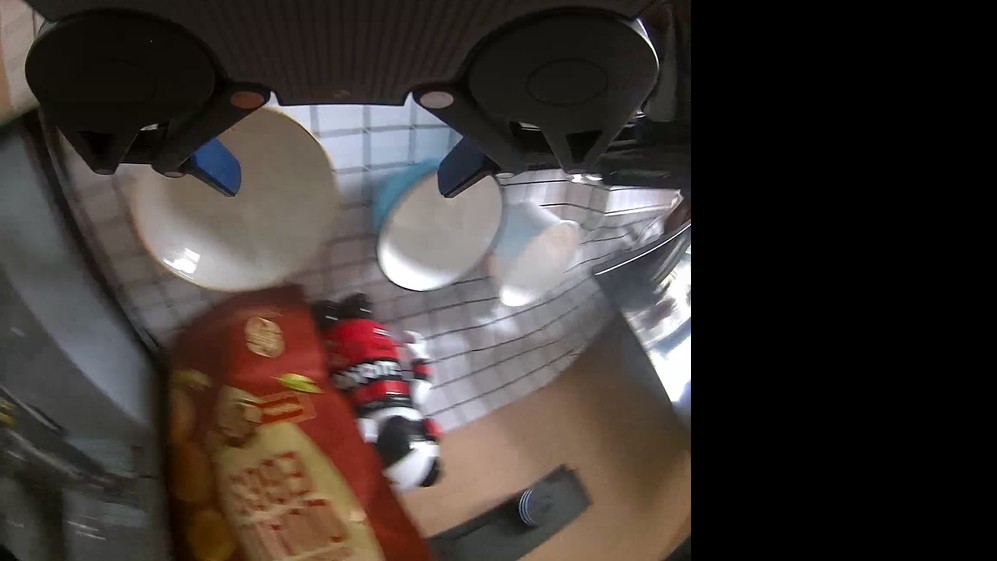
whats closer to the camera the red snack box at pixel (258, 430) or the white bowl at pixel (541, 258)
The red snack box is closest.

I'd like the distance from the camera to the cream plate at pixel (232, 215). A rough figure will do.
The camera is 27 centimeters from the cream plate at pixel (232, 215).

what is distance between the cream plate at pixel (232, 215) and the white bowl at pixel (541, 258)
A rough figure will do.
Roughly 42 centimeters.

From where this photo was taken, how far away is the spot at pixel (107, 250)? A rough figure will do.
26 centimeters.

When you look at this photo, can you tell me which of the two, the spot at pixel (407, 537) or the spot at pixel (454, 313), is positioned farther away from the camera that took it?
The spot at pixel (454, 313).

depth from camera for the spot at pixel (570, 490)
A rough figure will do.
I'd estimate 28 centimeters.

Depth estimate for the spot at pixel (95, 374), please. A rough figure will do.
Estimated at 20 centimeters.

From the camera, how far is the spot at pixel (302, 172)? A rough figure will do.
The depth is 25 centimeters.

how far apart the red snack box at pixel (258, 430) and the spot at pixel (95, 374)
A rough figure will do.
My estimate is 15 centimeters.

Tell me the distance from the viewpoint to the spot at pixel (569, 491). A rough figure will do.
The spot at pixel (569, 491) sits about 27 centimeters away.

